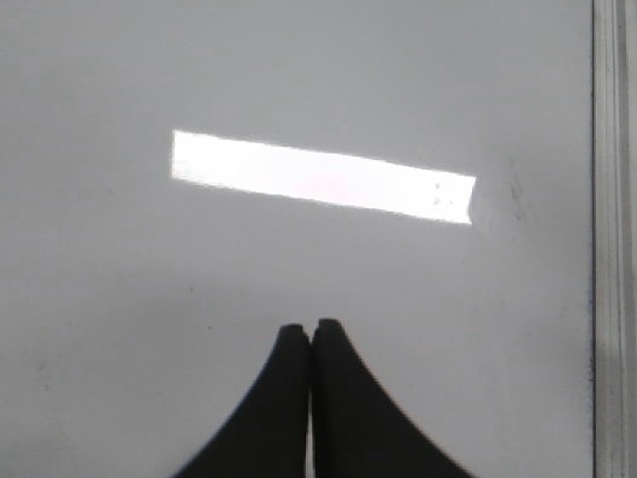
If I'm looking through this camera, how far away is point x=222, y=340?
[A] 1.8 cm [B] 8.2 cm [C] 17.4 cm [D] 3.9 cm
C
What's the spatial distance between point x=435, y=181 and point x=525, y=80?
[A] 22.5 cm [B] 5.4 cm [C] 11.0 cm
B
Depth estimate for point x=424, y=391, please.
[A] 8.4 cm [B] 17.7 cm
B
